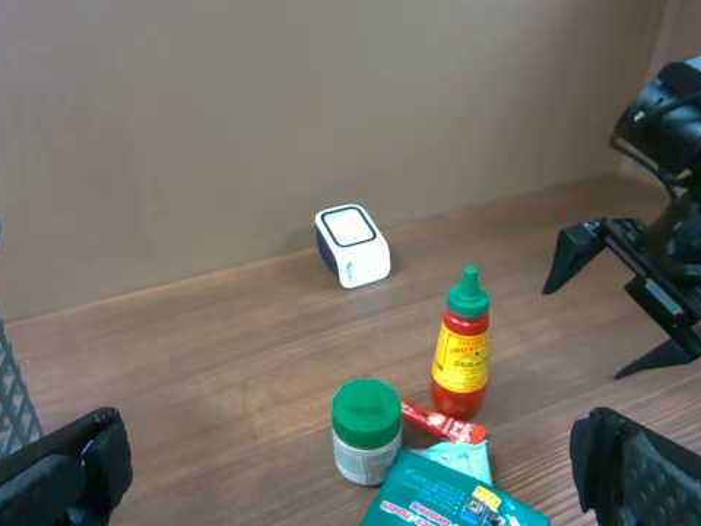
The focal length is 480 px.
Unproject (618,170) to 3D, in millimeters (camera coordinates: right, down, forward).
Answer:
(633, -219, 1103)

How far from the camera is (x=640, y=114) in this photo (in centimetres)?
34.1

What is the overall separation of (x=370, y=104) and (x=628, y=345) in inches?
20.48

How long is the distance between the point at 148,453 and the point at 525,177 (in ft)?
2.807

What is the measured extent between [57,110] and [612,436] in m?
0.704

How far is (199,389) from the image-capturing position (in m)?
0.572

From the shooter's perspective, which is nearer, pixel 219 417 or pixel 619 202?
pixel 219 417

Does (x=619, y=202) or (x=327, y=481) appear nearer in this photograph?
(x=327, y=481)

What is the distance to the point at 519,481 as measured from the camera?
0.451 meters

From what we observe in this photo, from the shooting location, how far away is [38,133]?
1.988 ft

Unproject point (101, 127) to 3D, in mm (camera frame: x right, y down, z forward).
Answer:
(-331, -180, 632)

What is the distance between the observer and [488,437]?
0.495 m

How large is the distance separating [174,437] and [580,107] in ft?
3.128

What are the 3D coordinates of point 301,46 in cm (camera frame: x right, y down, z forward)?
(-7.1, -31.5, 68.8)

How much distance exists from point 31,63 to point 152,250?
288 millimetres

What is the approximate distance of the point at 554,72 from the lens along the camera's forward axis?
0.897 meters

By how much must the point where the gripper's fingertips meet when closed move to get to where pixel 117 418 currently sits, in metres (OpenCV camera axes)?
(-0.046, -0.004, -0.003)

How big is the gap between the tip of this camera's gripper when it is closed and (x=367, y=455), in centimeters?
35.7

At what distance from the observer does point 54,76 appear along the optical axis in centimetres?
58.5

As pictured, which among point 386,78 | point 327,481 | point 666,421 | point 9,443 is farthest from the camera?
point 386,78

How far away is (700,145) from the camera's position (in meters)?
0.320

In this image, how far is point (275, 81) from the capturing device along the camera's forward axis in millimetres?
697

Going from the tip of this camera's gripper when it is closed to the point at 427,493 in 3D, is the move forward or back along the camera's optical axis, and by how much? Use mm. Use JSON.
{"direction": "forward", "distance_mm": 301}

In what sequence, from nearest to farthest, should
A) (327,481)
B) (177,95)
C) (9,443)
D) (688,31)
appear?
(9,443) < (327,481) < (177,95) < (688,31)

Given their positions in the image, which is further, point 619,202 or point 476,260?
point 619,202

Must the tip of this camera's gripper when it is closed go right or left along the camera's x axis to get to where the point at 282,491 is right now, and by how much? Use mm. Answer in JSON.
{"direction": "left", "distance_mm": 66}

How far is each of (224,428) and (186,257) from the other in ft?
1.104
